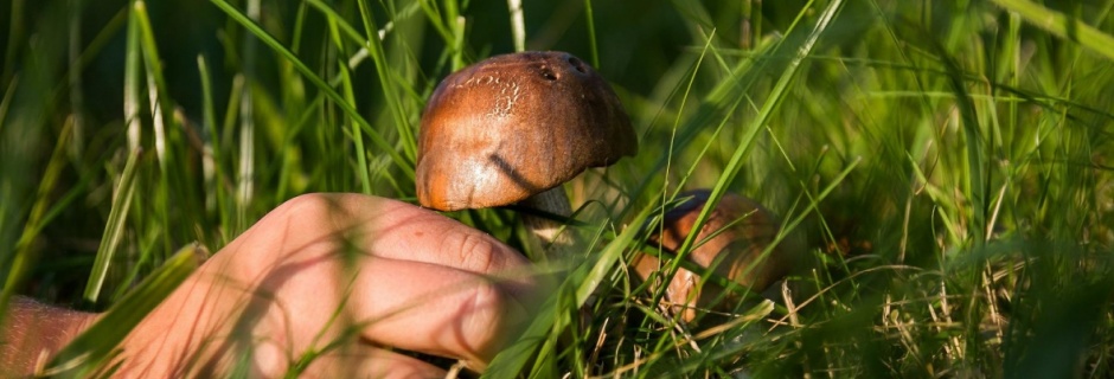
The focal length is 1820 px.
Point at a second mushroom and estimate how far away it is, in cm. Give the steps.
Pixel: (719, 251)
Edges: (639, 275), (799, 242)
Size in pixels = sqrt((799 - 639)^2 + (275 - 242)^2) = 163 px
Physical size ≈ 5.5 cm
Distance = focal length * physical size / size in pixels = 1820 * 5.5 / 163 = 61.4 cm
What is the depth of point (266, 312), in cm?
53.9
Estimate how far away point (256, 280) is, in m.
0.547
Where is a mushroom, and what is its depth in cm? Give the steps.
Pixel: (518, 136)
Edges: (418, 165), (620, 106)
Size in pixels = sqrt((620 - 418)^2 + (165 - 106)^2) = 210 px
Physical size ≈ 6.9 cm
Distance = focal length * physical size / size in pixels = 1820 * 6.9 / 210 = 59.8 cm
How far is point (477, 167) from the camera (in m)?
0.592
